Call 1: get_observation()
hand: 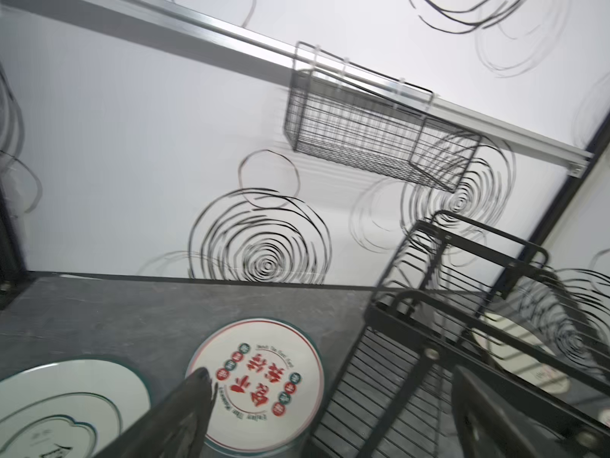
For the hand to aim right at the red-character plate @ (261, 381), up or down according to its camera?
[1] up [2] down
[2]
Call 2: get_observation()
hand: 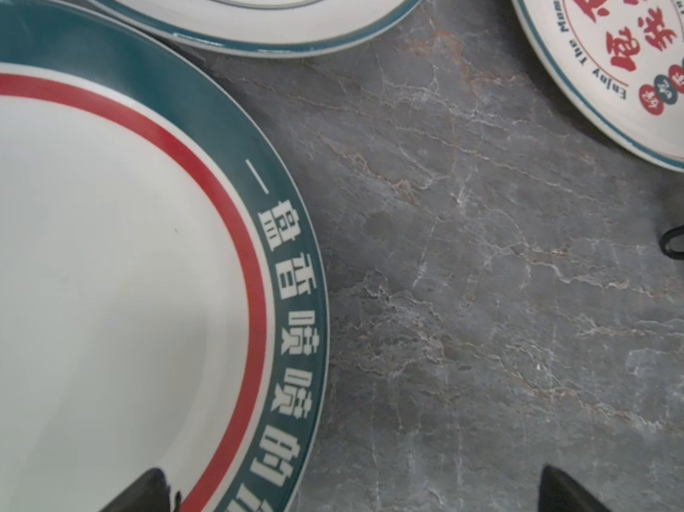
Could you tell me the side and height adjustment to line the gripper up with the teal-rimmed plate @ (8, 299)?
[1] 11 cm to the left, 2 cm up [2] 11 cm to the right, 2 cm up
[1]
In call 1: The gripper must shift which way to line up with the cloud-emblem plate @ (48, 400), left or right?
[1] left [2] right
[1]
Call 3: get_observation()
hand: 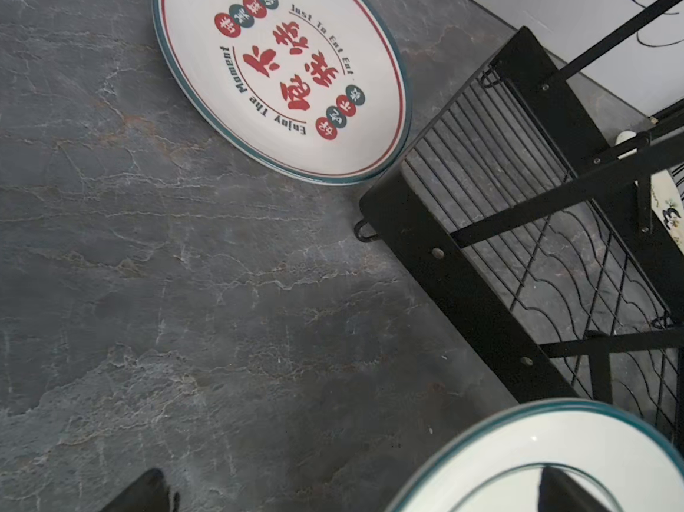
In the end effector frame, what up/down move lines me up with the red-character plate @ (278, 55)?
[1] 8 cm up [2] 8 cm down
[1]
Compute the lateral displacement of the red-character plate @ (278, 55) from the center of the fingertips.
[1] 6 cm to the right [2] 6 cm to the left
[2]
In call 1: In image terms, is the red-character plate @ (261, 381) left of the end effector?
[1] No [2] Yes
[2]
